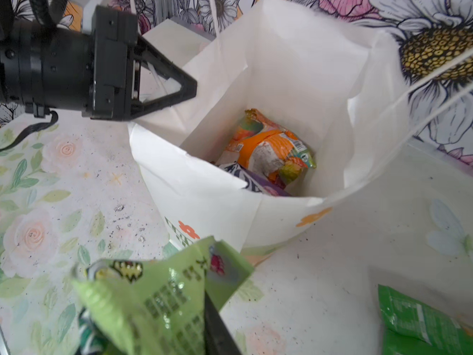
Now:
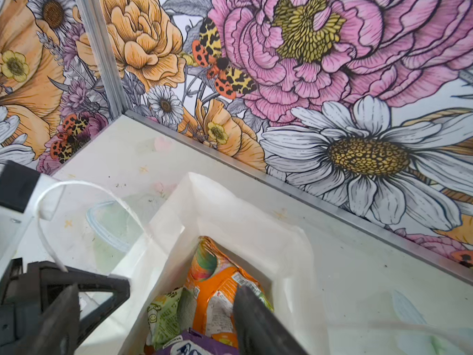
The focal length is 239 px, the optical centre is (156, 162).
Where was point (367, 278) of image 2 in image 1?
[408, 185]
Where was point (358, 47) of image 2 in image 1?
out of view
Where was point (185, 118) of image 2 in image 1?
hidden
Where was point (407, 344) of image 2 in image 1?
[436, 241]
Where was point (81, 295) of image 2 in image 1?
[148, 80]
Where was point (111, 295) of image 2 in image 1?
[179, 88]
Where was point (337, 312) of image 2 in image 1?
[368, 208]
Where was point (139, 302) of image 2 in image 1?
[197, 109]
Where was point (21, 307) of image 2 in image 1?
[116, 17]
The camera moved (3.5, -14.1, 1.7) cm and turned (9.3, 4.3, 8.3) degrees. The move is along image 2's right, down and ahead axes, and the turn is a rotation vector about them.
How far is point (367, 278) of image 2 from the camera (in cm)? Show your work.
Match in image 1: (408, 185)
Lens distortion: small, but non-square pixels can throw off triangulation
Depth: about 40.5 cm
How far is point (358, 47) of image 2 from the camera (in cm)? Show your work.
Match in image 1: out of view, so can't triangulate
Depth: about 32.2 cm
